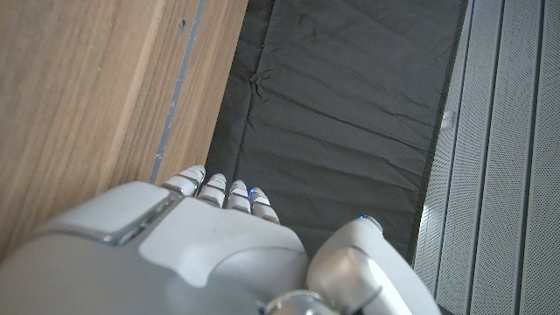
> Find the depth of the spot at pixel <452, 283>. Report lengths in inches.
48.4
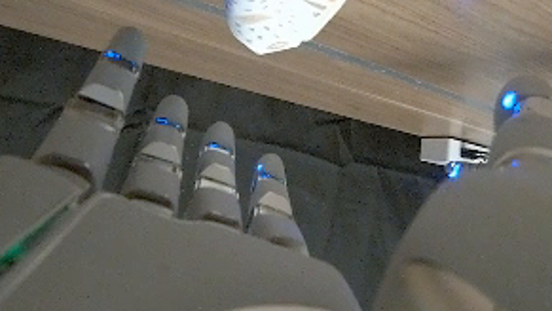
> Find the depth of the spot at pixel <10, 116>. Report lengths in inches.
22.9
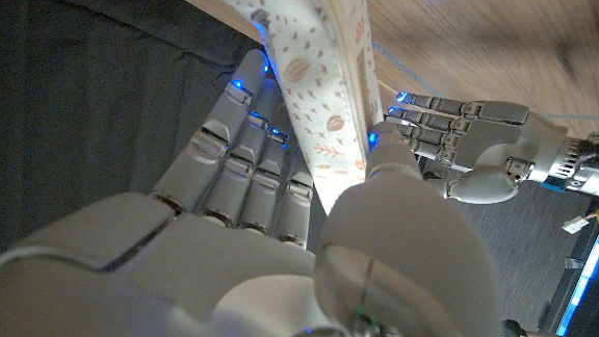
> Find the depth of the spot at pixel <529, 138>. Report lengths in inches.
11.6
